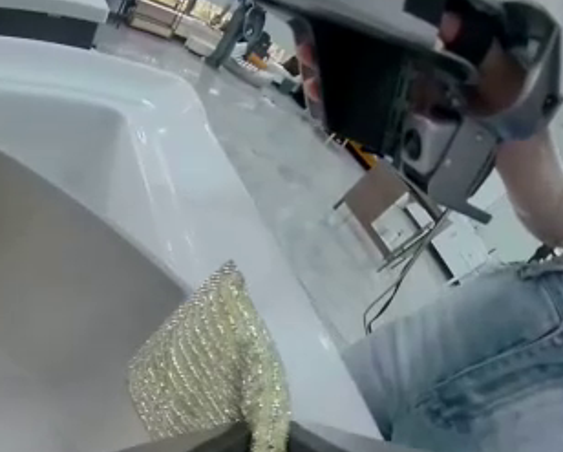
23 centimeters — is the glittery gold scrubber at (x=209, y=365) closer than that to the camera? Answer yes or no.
Yes.
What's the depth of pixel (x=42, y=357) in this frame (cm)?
11.1 centimeters.
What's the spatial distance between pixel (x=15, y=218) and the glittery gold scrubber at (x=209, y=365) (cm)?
11.6 centimeters.
